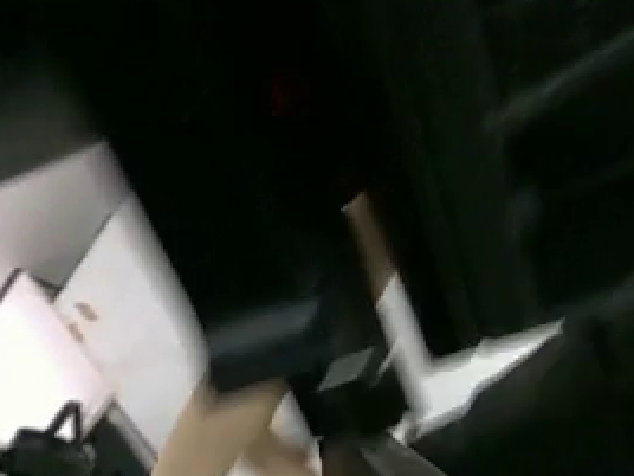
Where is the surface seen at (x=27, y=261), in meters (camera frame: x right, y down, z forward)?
(-0.255, 0.020, 0.801)

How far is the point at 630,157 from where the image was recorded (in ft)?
0.301

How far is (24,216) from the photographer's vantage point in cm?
78.3

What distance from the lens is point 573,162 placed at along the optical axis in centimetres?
9.1

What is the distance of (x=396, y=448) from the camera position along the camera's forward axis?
0.126 meters

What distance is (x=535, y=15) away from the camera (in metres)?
0.087

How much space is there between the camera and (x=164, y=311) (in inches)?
25.68

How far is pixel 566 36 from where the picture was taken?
0.089 metres

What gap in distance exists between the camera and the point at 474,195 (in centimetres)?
8.7

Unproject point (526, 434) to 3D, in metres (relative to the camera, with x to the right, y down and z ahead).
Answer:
(0.055, 0.053, 0.256)

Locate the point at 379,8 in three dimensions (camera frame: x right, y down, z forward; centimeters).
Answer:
(0.5, -1.8, 7.7)

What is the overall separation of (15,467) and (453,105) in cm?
43.8

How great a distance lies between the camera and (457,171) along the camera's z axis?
86 millimetres
